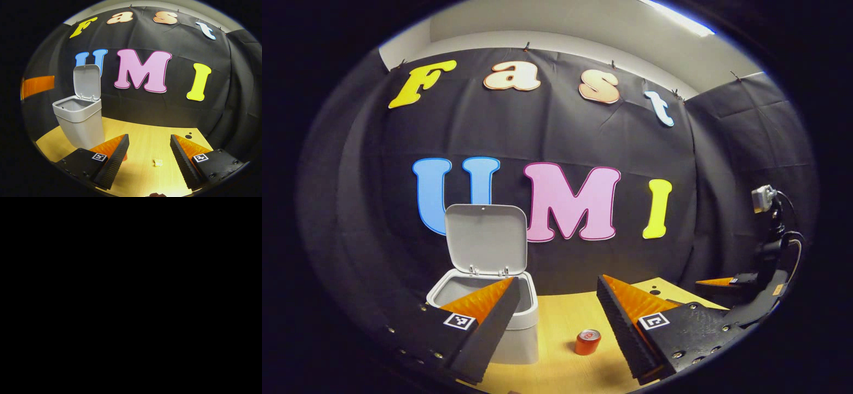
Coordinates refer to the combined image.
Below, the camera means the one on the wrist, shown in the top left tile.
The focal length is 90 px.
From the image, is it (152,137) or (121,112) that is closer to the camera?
(152,137)

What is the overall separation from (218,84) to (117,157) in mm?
834

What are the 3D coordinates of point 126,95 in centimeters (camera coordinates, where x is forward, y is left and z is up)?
(62.5, 3.3, 2.3)

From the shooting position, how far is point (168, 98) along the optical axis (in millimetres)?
565

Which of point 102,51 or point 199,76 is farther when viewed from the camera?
point 102,51

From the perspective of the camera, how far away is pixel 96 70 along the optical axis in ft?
1.267

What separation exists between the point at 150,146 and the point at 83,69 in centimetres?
63.9

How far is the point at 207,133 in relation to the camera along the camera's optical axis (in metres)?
0.595

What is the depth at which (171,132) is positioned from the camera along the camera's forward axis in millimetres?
589

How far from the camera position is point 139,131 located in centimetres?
61.7

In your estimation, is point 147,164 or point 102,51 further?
point 102,51

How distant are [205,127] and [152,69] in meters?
0.814

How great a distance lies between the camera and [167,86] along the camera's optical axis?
1.764 feet

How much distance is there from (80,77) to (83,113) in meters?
0.247

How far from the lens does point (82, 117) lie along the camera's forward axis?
29.6 cm

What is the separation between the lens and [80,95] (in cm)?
45.8

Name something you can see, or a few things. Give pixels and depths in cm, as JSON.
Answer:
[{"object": "crumpled paper", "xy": [158, 162], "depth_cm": 31.3}, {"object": "table", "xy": [146, 131], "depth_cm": 61.4}, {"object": "garbage bin", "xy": [79, 123], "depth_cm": 28.7}]

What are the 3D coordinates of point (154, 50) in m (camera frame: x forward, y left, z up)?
(0.476, -0.134, 0.362)
